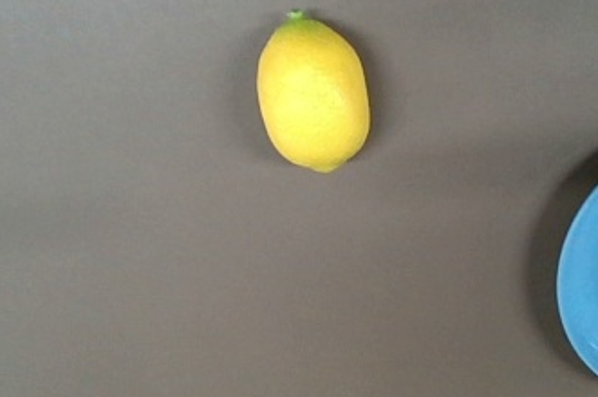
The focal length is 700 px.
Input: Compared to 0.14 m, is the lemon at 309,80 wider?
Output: No.
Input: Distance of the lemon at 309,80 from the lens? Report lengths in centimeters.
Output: ~37.8 cm.
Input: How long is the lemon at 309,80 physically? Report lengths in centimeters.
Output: ~9.3 cm.
